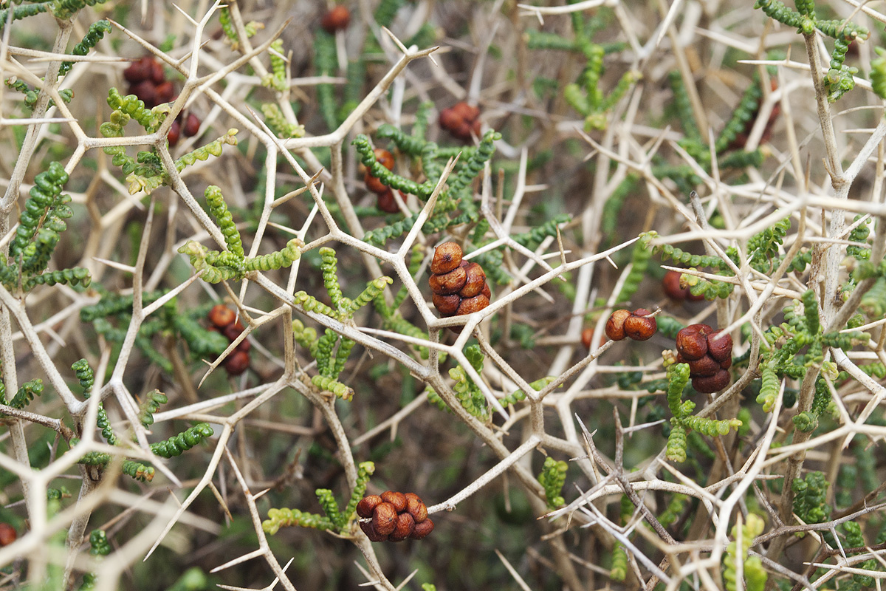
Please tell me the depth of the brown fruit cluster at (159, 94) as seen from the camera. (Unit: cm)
17.0
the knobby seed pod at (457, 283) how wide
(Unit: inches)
0.3
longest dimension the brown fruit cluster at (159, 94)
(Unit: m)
0.018
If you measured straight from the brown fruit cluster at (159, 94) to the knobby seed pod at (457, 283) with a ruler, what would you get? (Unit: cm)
7.8
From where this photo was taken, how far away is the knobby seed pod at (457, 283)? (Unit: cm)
13.5
